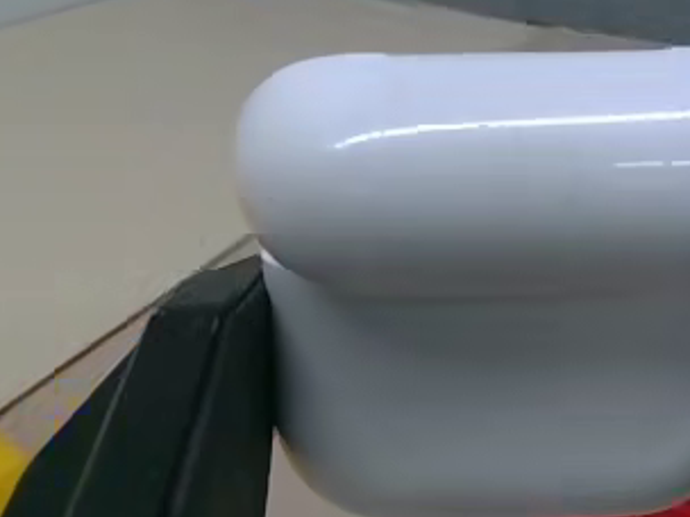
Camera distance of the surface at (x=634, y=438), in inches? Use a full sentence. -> The distance from the camera to the surface at (x=634, y=438) is 3.4 inches.
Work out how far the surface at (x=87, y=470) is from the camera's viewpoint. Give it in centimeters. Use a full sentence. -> The camera sees the surface at (x=87, y=470) at a depth of 6.6 centimeters.
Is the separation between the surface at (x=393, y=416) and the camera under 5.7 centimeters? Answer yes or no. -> no
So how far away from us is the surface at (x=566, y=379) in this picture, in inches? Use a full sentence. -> Looking through the camera, the surface at (x=566, y=379) is about 3.3 inches away.
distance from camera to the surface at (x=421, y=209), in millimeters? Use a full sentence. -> Measured from the camera, the surface at (x=421, y=209) is 72 millimeters away.
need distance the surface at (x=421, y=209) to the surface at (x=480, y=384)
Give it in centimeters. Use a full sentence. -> The surface at (x=421, y=209) and the surface at (x=480, y=384) are 2.2 centimeters apart.
